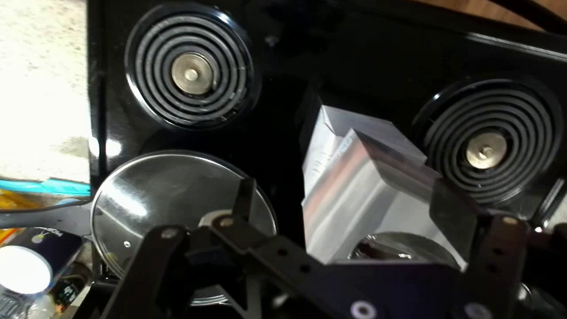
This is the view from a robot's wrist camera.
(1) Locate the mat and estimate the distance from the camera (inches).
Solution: I can't tell, because I don't see any mat.
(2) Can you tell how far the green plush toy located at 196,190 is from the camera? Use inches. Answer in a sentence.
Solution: I don't see a green plush toy.
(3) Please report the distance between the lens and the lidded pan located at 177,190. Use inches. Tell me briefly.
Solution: About 20.3 inches from the camera.
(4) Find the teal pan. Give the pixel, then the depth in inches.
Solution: I'd need a view that shows the teal pan, and this one doesn't.
